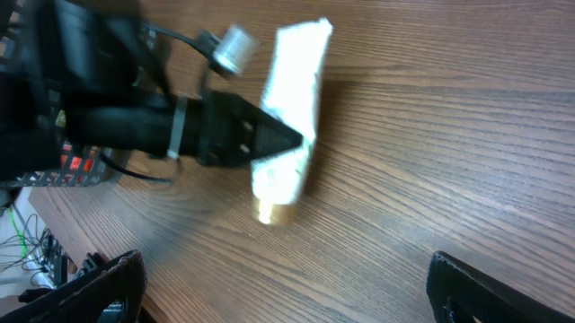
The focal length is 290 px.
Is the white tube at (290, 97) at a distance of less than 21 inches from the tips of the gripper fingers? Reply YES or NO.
YES
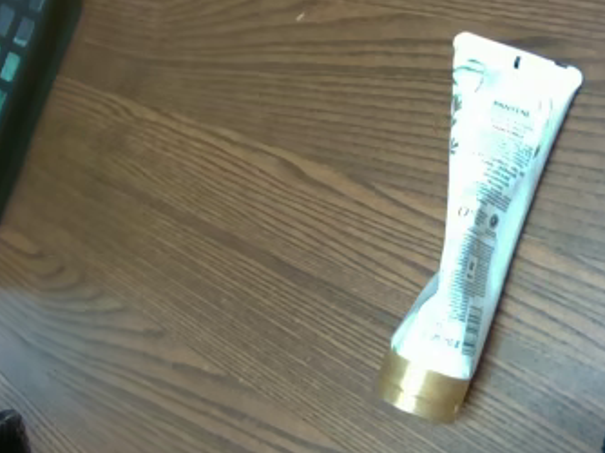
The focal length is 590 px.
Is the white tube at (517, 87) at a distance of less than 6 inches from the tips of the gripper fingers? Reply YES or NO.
NO
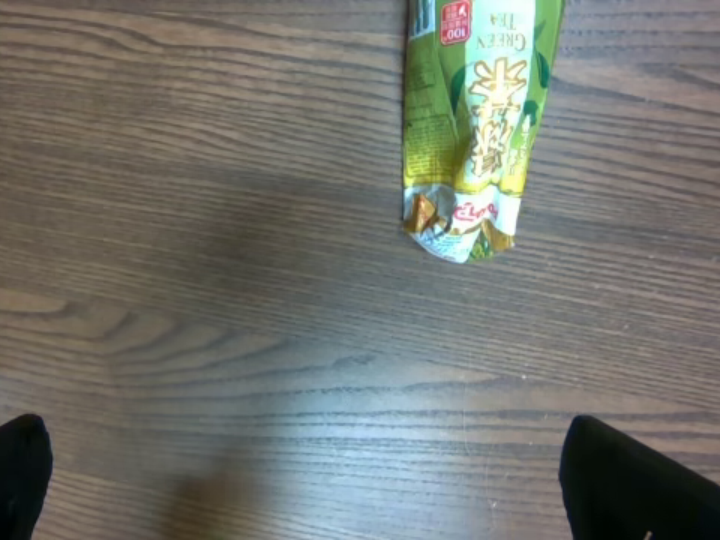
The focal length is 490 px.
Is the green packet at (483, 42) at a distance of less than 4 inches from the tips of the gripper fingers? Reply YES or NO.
NO
